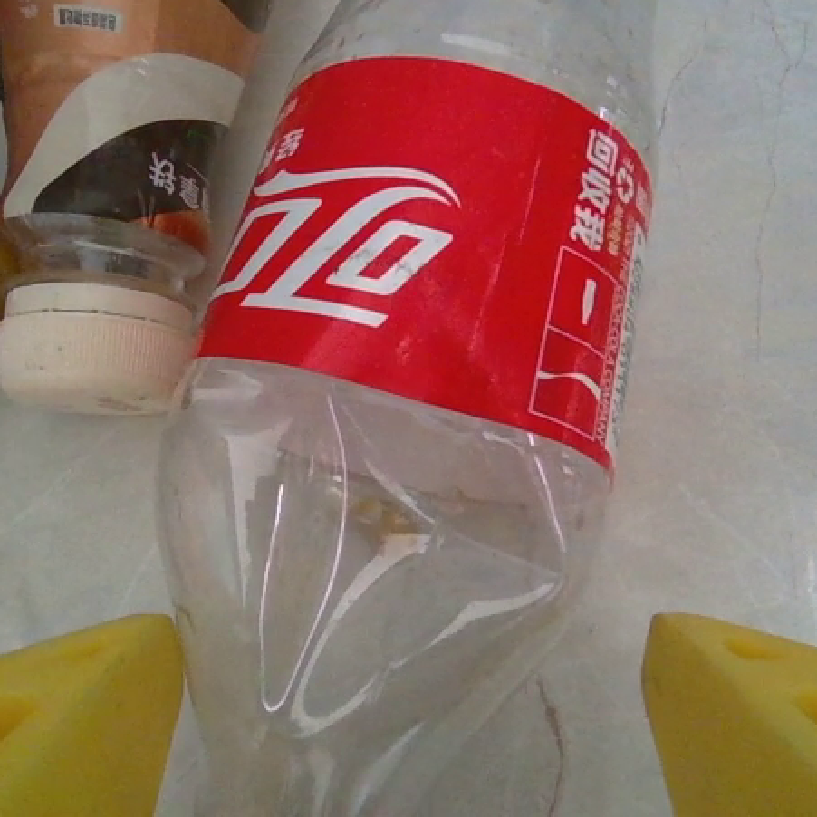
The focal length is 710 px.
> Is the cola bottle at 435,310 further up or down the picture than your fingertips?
up
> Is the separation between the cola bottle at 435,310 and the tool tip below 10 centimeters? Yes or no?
yes
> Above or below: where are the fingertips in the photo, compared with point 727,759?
above
